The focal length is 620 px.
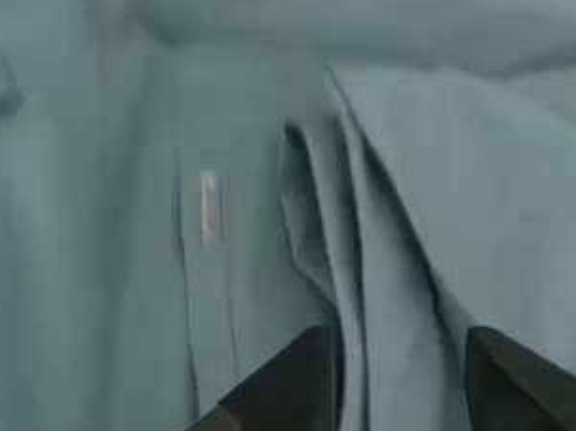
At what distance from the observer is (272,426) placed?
0.225ft

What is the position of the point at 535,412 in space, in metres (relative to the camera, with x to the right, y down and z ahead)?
(0.030, 0.024, 0.071)

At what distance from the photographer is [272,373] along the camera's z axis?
3.33 inches

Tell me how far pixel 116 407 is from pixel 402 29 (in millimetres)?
165

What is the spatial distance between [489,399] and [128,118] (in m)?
0.163

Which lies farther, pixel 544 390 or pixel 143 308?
pixel 143 308

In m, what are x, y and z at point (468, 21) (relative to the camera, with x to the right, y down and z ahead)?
(0.070, -0.074, 0.235)

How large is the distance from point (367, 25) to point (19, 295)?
5.90 inches

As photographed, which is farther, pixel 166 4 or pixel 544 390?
pixel 166 4

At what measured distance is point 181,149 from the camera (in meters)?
0.213

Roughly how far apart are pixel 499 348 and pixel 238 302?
0.116 m

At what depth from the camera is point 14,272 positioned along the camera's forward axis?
19.0 centimetres

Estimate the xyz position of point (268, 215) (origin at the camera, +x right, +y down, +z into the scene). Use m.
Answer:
(-0.006, 0.000, 0.206)

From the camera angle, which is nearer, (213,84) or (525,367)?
(525,367)

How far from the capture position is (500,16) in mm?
237

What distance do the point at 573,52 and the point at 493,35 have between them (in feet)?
0.124

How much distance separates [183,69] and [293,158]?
0.169 feet

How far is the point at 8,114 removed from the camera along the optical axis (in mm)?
206

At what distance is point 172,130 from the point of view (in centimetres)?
21.5

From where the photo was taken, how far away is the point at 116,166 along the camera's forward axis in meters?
0.209

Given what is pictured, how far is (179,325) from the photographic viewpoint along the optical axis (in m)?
0.195
